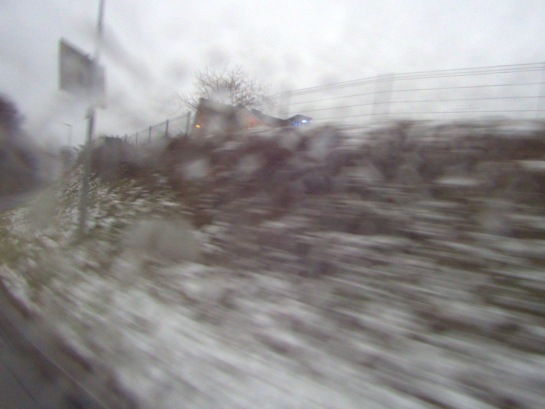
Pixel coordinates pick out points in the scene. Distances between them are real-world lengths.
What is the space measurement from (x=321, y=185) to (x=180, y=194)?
10.4 feet

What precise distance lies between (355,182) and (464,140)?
139 cm

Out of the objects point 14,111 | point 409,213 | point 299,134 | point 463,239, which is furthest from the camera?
point 14,111

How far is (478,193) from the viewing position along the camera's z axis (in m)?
3.50

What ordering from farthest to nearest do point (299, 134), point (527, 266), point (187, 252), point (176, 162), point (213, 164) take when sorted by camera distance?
point (176, 162) → point (213, 164) → point (299, 134) → point (187, 252) → point (527, 266)

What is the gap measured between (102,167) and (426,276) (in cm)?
1373

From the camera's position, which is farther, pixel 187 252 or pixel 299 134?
pixel 299 134

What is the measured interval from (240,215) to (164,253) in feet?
3.99

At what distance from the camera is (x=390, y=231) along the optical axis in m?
3.60

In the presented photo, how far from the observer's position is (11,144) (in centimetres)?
3886

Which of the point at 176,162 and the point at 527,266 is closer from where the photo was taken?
the point at 527,266

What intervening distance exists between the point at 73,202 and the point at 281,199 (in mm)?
8067

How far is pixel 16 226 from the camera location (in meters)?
8.60

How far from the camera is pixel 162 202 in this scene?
265 inches

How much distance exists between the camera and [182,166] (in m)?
7.68

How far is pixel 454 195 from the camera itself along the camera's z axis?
363 cm

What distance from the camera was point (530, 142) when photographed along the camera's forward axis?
12.2 feet

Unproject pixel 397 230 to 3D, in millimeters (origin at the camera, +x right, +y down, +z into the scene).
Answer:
(1369, 271, 3610)

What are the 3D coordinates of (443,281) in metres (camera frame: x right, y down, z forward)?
(1.55, 0.67, 2.96)

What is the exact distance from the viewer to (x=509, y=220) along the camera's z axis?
3156 millimetres

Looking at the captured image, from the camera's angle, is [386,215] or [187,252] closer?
[386,215]

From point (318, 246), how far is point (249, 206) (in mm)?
1569

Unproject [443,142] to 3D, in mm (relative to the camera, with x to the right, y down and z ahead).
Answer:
(2178, -755, 4200)
